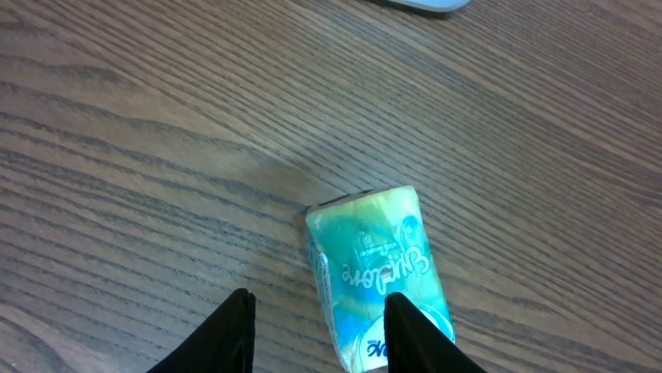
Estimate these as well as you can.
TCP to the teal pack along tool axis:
5 centimetres
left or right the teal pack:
right
